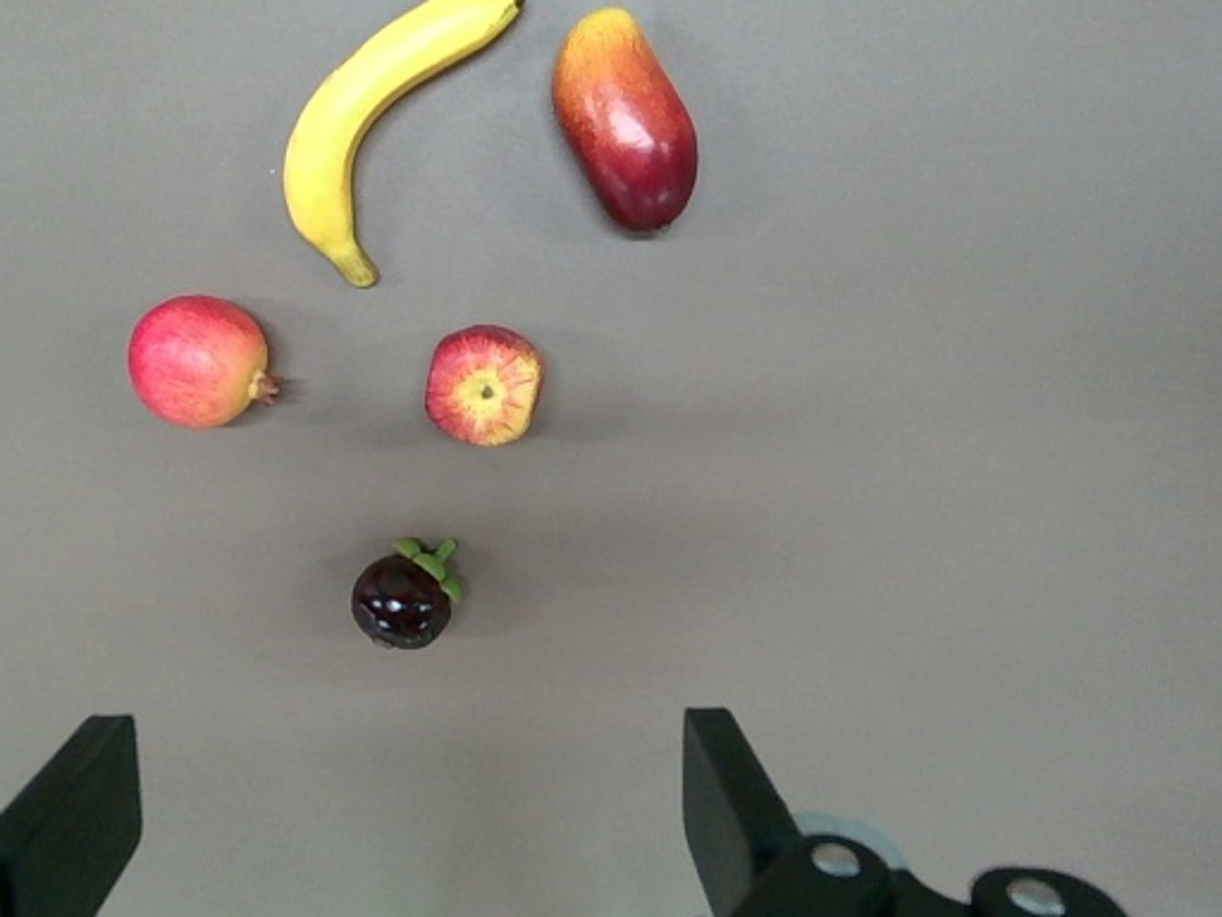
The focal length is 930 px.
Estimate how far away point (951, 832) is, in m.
0.618
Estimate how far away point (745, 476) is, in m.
0.575
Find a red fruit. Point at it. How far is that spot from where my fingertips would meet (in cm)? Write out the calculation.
Where the fingertips would meet: at (417, 732), depth ≈ 16.4 cm
Red fruit: at (194, 349), depth ≈ 50.8 cm
Ahead = object depth − fingertip depth = 50.8 − 16.4 = 34.4 cm
Right of the fingertips ≈ -14.4 cm
Down from the fingertips ≈ -8.0 cm
Straight-line distance = √(ahead² + right² + down²) = √(34.4² + (-14.4)² + (-8.0)²) = 38.1 cm
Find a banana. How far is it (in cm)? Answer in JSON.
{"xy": [454, 25], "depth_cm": 50.1}
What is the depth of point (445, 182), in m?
0.548
